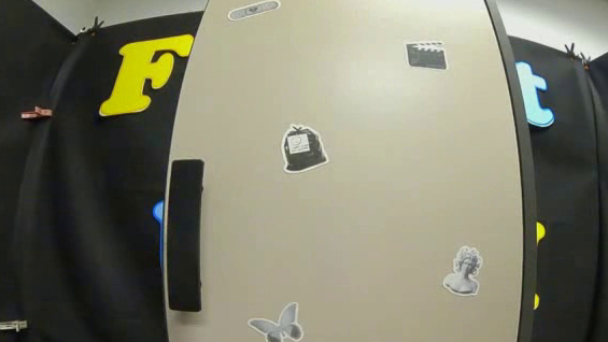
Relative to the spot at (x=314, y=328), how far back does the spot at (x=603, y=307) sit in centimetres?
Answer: Depth-wise, the spot at (x=603, y=307) exceeds the spot at (x=314, y=328) by 44.0 cm.
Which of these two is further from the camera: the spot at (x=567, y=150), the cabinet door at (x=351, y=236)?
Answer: Between the spot at (x=567, y=150) and the cabinet door at (x=351, y=236), the one lying at greater depth is the spot at (x=567, y=150).
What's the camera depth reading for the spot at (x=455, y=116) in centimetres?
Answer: Relative to the camera, the spot at (x=455, y=116) sits at a depth of 35.5 cm.
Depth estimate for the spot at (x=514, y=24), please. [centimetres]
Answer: The spot at (x=514, y=24) is at a depth of 100.4 cm.
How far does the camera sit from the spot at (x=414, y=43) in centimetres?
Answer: The estimated depth of the spot at (x=414, y=43) from the camera is 38.4 cm.
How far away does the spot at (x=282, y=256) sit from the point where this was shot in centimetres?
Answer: The camera is separated from the spot at (x=282, y=256) by 32.4 cm.
